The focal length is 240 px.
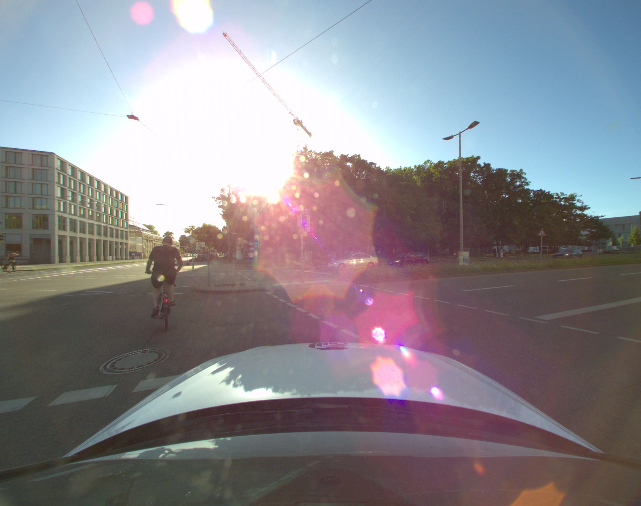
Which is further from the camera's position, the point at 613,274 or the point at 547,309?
the point at 613,274

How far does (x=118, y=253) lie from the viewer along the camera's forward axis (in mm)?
78286

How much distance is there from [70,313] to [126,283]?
7850 mm

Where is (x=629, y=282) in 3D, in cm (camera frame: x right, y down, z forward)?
(1288, 130, 1016)

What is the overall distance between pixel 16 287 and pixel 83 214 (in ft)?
224

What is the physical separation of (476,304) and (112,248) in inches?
3853

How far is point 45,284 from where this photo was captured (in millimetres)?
12119

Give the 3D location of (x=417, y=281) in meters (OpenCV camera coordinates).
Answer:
(4.22, 1.36, 10.98)

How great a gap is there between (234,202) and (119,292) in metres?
29.1

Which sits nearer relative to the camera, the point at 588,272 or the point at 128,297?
the point at 128,297

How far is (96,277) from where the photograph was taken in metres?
16.5

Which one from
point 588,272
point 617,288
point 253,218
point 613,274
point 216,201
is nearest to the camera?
point 617,288

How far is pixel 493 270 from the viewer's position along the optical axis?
14.1 m

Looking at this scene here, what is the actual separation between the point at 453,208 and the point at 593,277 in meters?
30.3

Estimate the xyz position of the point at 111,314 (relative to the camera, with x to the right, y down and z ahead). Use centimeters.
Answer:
(-516, 151, 578)

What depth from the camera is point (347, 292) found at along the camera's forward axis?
859 centimetres

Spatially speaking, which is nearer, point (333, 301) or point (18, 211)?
point (333, 301)

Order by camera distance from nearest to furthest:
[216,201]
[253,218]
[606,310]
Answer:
[606,310]
[253,218]
[216,201]

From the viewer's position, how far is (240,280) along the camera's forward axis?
1278 cm

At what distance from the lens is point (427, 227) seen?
3420 centimetres

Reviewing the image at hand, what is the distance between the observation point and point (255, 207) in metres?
29.3

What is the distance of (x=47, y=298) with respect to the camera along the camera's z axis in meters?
7.97

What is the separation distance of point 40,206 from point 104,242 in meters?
23.3
